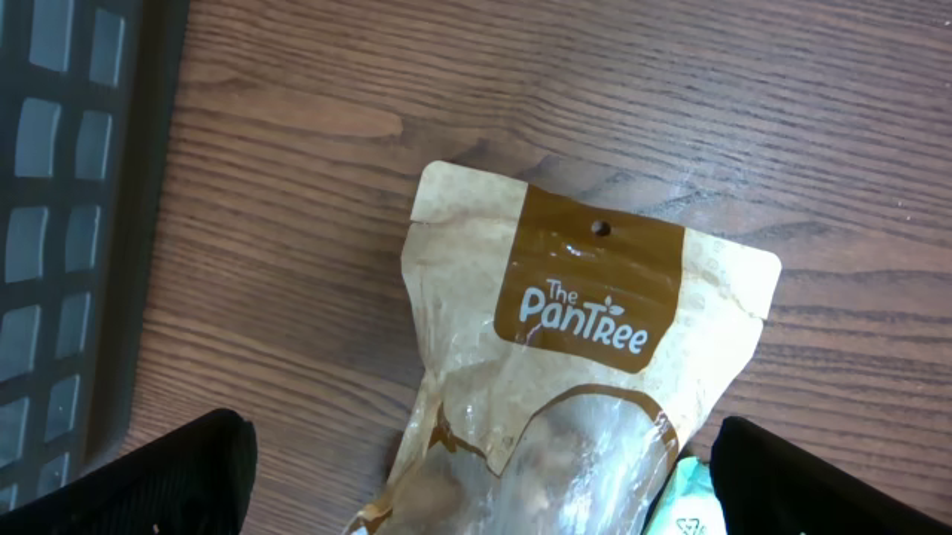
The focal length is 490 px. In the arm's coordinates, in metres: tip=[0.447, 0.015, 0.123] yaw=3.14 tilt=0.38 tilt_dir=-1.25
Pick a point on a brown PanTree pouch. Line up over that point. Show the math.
Brown PanTree pouch: pixel (589, 306)
Spot straight below the gripper: (504, 338)
Error right in the image: about 0.032 m
Error up in the image: about 0.012 m
Image right, in the arm's axes = (cos(yaw), sin(yaw)) = (cos(3.14), sin(3.14)) = (-1.000, 0.002)
Image up, in the arm's axes = (-sin(yaw), cos(yaw)) = (-0.002, -1.000)
Move = error right * image right + error up * image up = 0.032 * (-1.000, 0.002) + 0.012 * (-0.002, -1.000) = (-0.032, -0.012) m
Goal = tip + move = (0.447, 0.015) + (-0.032, -0.012) = (0.415, 0.003) m
Length of the move = sqrt((-0.032)^2 + (-0.012)^2) = 0.034 m
Lined up already (within 0.02 m)? 0.034 >= 0.02, so no
